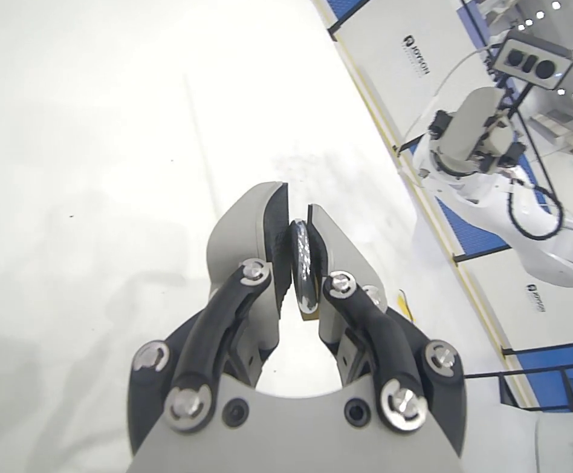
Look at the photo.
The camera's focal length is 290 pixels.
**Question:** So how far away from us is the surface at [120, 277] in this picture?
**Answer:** 18.6 centimeters

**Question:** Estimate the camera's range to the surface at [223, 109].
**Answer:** 29.3 centimeters

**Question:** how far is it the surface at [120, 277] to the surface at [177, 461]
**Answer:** 15.5 centimeters

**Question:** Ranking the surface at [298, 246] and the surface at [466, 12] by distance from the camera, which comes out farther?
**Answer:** the surface at [466, 12]

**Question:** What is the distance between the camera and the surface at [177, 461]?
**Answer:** 5.6 centimeters

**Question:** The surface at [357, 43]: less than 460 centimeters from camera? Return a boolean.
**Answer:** true

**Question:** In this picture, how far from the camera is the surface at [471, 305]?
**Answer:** 342.1 centimeters

